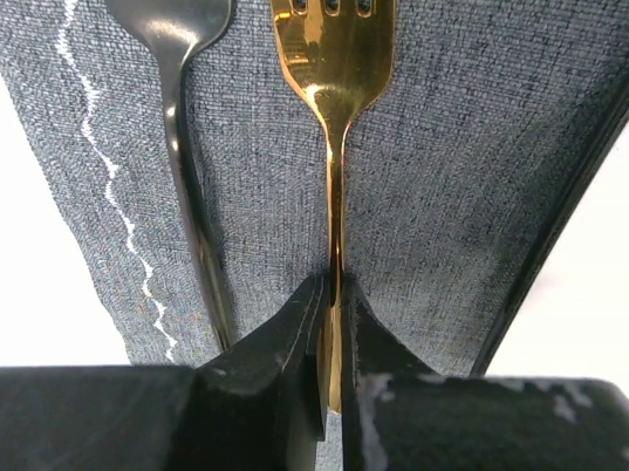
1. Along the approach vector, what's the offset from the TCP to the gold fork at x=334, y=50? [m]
About 0.006 meters
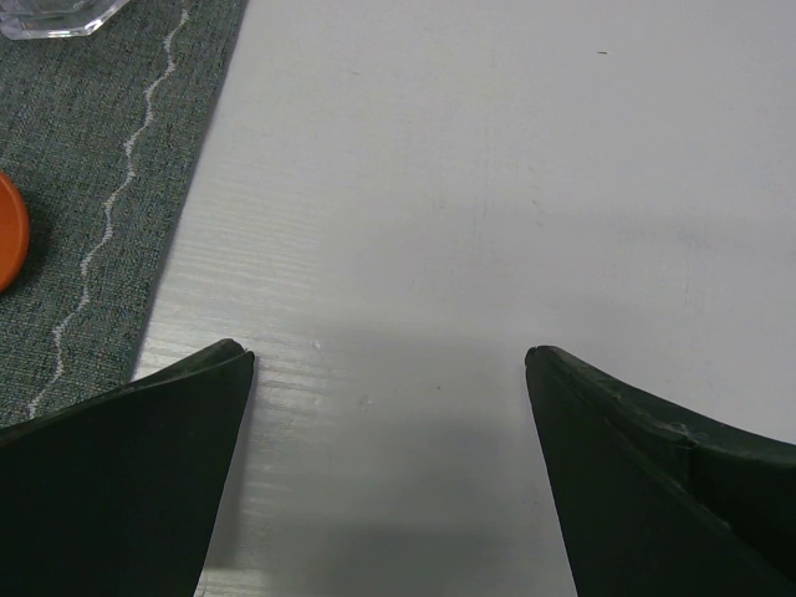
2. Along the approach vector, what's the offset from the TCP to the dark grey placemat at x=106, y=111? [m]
About 0.076 meters
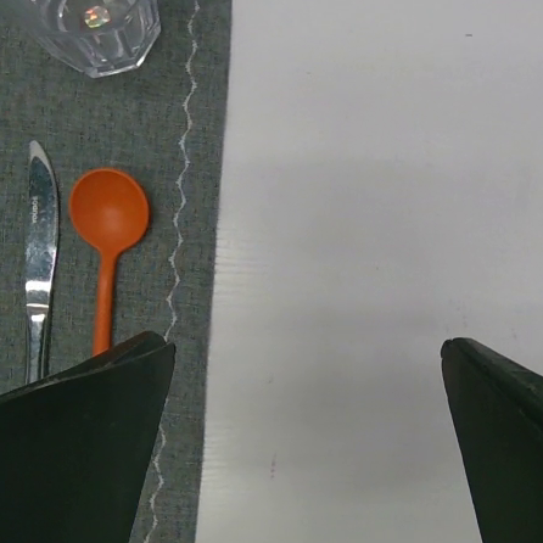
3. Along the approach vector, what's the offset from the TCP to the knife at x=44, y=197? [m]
About 0.120 meters
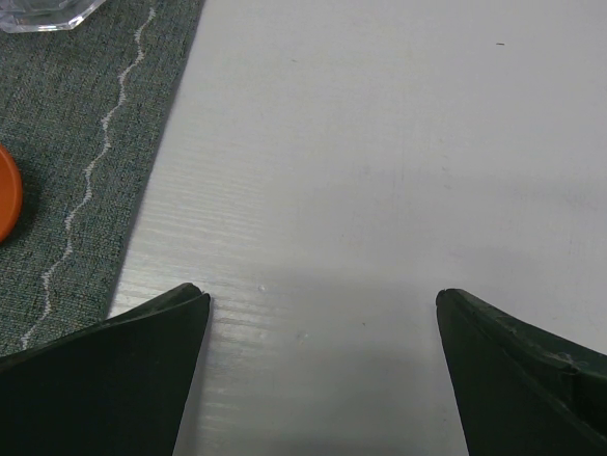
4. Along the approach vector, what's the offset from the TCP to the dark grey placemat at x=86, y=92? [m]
About 0.076 meters
